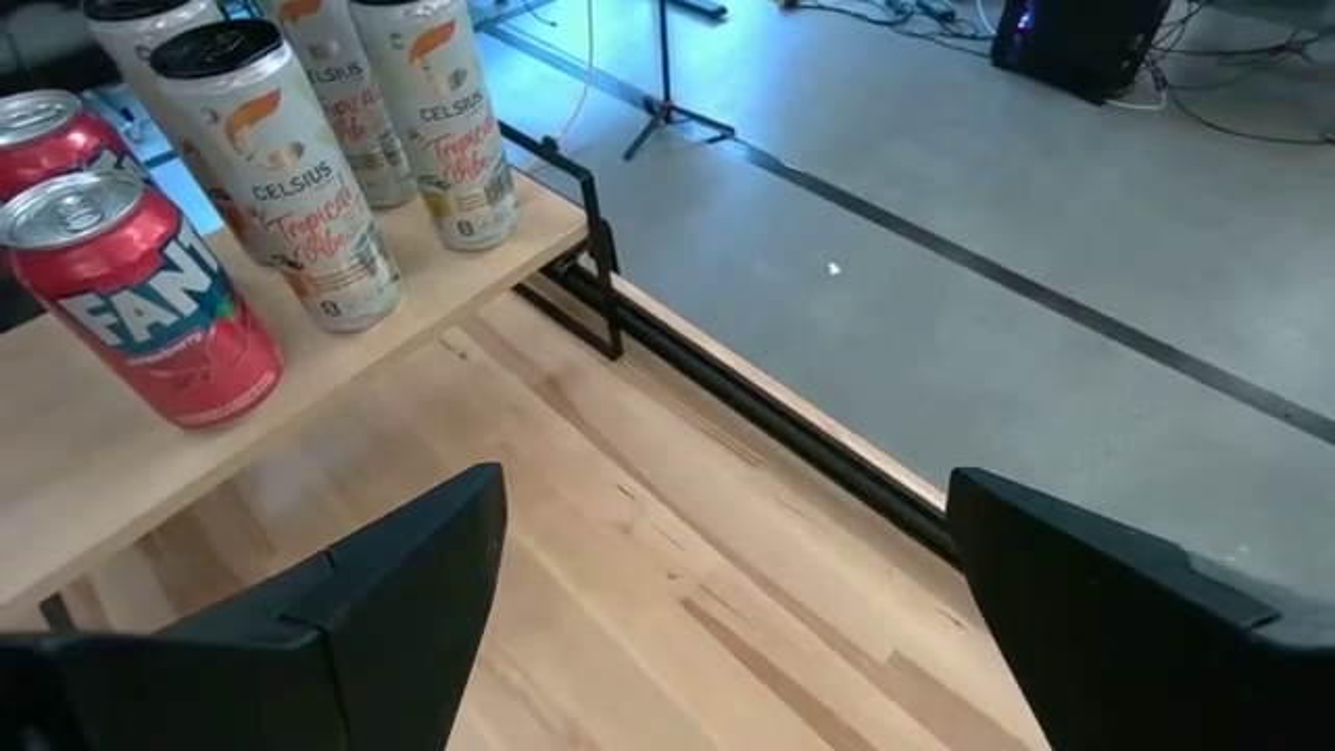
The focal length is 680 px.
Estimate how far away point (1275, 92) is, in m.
2.359
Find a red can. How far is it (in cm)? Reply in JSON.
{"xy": [57, 138], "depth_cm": 32.3}
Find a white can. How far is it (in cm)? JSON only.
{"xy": [230, 69], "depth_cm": 28.1}
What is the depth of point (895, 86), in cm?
253.8
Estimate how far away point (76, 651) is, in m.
0.036
